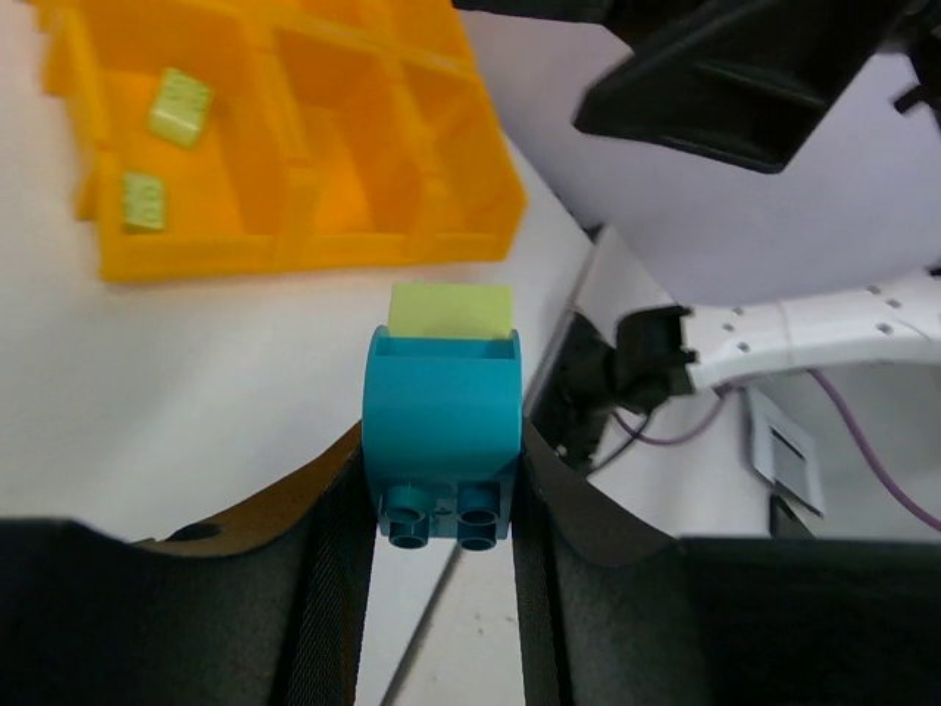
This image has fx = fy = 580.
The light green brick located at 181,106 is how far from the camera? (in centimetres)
Roughly 40.5 centimetres.
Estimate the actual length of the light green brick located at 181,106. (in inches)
My estimate is 2.0 inches.
